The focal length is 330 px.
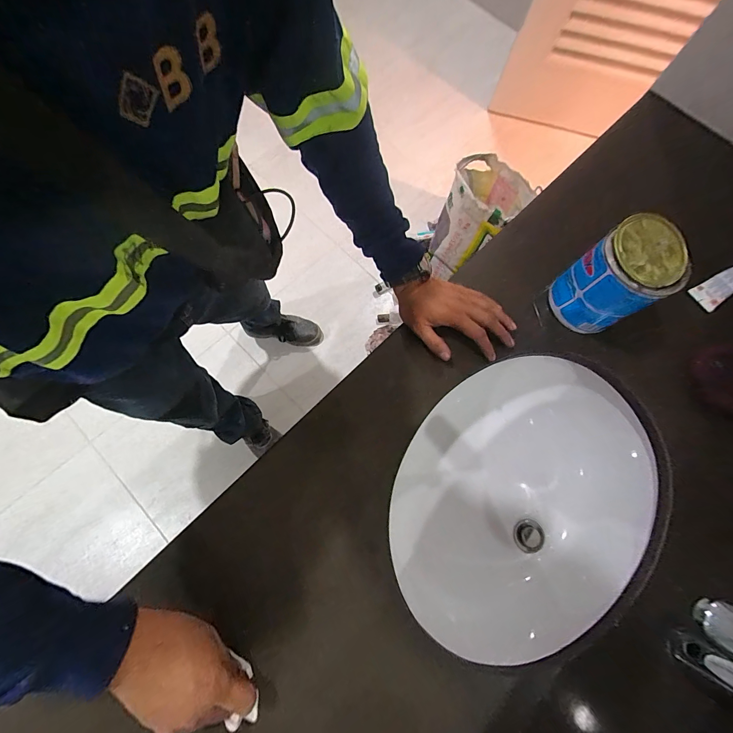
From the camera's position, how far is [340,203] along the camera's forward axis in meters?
0.441

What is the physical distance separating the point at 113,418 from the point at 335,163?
1336mm

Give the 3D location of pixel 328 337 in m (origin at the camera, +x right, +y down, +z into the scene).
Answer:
(-0.156, -0.124, 1.387)

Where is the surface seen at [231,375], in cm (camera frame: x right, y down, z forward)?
(-52.4, 3.4, 130.5)

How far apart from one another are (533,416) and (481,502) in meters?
0.186

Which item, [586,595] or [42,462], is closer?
[586,595]

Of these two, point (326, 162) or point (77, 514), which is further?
point (77, 514)

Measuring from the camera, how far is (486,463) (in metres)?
0.636

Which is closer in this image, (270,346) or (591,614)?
(591,614)

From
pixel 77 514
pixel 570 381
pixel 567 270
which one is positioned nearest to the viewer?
pixel 567 270

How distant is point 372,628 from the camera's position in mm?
402

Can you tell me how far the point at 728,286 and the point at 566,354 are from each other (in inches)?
11.93

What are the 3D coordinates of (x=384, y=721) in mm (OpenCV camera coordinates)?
(20, 397, 382)

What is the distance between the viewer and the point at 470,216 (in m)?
1.089

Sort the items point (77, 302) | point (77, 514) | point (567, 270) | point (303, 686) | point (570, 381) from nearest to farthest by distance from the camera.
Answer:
1. point (77, 302)
2. point (303, 686)
3. point (567, 270)
4. point (570, 381)
5. point (77, 514)

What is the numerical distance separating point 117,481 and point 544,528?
52.43 inches

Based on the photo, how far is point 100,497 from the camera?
1.155 meters

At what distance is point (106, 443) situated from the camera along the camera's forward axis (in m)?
1.229

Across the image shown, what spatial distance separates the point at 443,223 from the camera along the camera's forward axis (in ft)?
4.014

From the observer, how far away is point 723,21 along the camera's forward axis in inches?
20.20

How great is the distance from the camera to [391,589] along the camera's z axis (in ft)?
1.354

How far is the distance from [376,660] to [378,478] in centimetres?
20.0

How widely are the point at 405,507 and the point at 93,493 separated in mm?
1167
